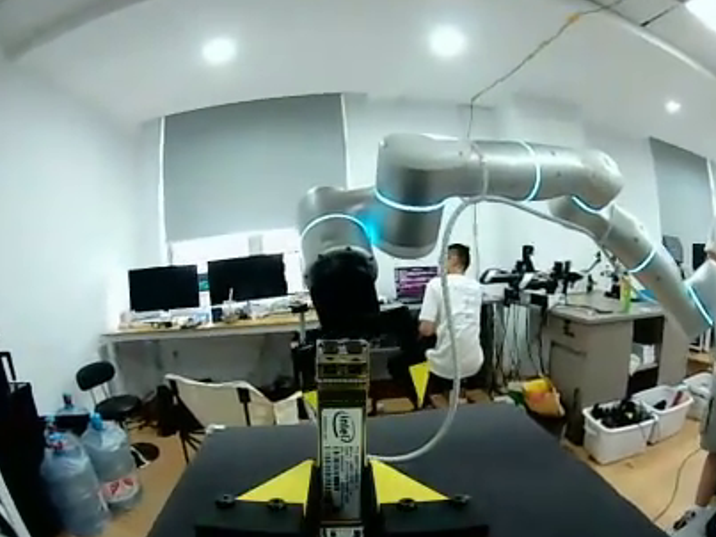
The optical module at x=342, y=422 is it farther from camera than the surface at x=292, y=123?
Nope
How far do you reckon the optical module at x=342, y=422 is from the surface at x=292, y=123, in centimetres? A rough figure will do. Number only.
333
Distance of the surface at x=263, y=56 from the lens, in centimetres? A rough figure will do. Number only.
232
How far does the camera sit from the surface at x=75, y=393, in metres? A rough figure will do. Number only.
1.87
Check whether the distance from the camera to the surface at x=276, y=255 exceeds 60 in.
Yep
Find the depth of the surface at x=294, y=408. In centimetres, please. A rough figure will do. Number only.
162
